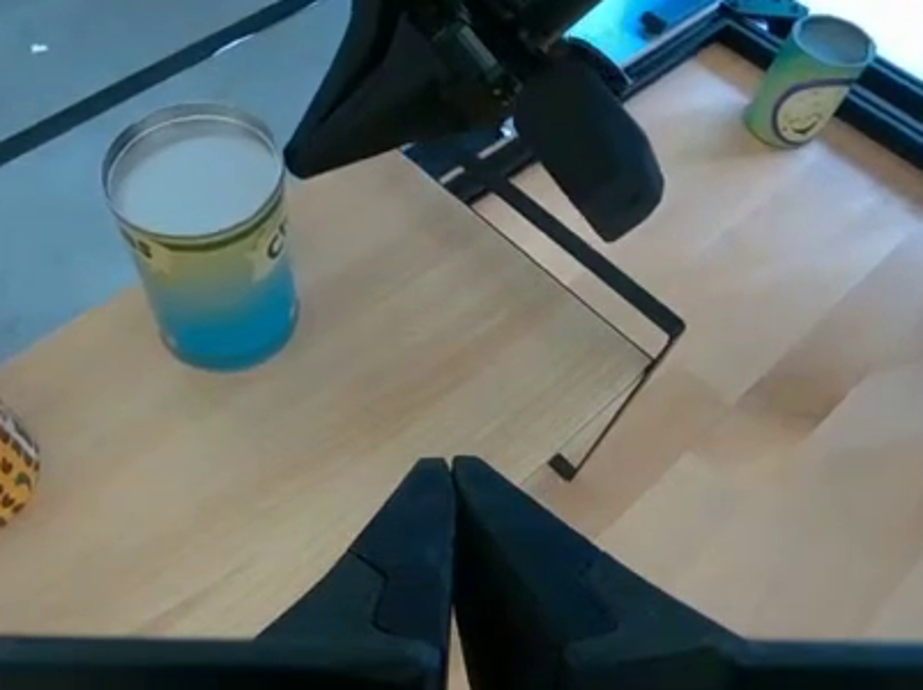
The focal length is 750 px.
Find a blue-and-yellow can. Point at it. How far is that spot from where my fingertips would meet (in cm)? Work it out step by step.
Where the fingertips would meet: pixel (441, 490), depth ≈ 11.0 cm
Blue-and-yellow can: pixel (194, 164), depth ≈ 28.3 cm
Ahead = object depth − fingertip depth = 28.3 − 11.0 = 17.3 cm
Right of the fingertips ≈ -7.8 cm
Down from the fingertips ≈ -9.3 cm
Total distance = √(ahead² + right² + down²) = √(17.3² + (-7.8)² + (-9.3)²) = 21.1 cm
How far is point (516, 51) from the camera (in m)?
0.248
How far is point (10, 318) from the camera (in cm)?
153.0
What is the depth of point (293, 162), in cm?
29.2
